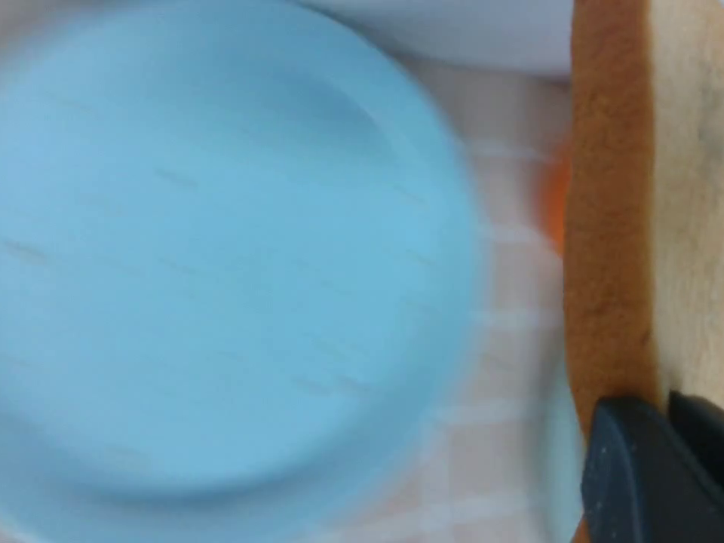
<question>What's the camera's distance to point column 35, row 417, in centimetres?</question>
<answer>Approximately 19.3 cm.</answer>
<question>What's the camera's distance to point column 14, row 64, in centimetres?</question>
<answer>Approximately 20.3 cm.</answer>
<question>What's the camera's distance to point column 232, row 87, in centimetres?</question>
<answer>Approximately 22.6 cm.</answer>
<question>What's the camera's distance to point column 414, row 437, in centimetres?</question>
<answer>Approximately 25.6 cm.</answer>
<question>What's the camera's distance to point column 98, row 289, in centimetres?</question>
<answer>Approximately 20.9 cm.</answer>
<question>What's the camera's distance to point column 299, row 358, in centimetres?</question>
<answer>Approximately 24.0 cm.</answer>
